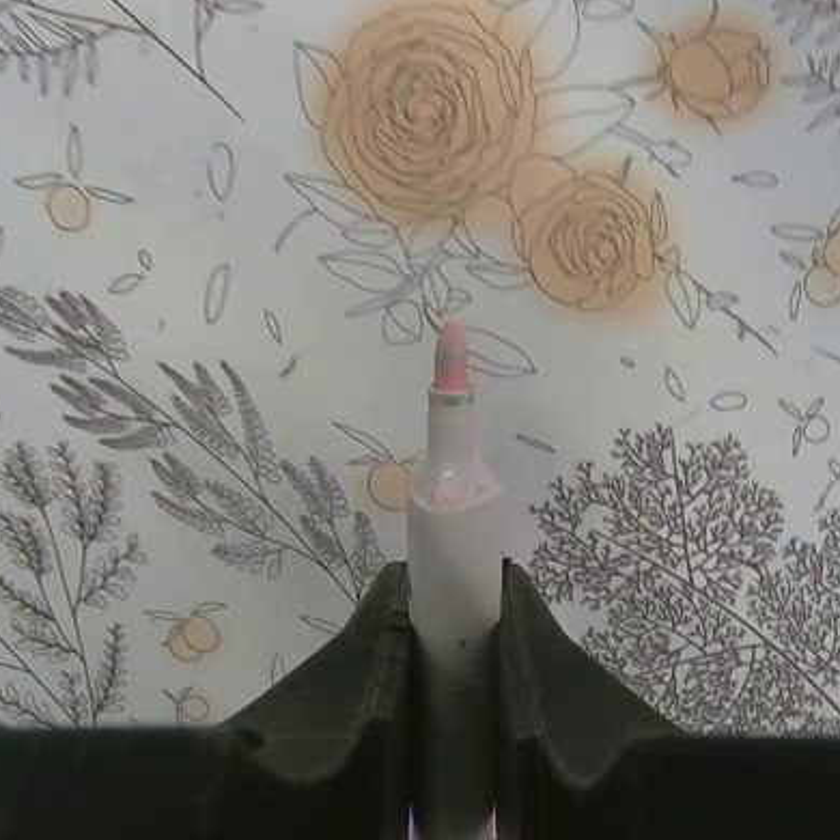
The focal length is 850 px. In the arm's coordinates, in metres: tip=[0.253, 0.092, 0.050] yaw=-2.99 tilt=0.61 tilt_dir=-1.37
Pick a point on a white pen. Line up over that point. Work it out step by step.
White pen: pixel (457, 494)
Spot straight below the gripper: (458, 581)
Offset right in the picture ≈ 0.002 m
Offset up in the picture ≈ 0.027 m
Picture right, in the arm's axes = (cos(yaw), sin(yaw)) = (cos(-2.99), sin(-2.99)) = (-0.989, -0.151)
Picture up, in the arm's axes = (-sin(yaw), cos(yaw)) = (0.151, -0.989)
Move = offset right * picture right + offset up * picture up = 0.002 * (-0.989, -0.151) + 0.027 * (0.151, -0.989) = (0.002, -0.027) m
New position = tip + move = (0.253, 0.092) + (0.002, -0.027) = (0.255, 0.065) m
Distance to move = sqrt(0.002^2 + (-0.027)^2) = 0.027 m
Already lined up (within 0.02 m)? 0.027 >= 0.02, so no
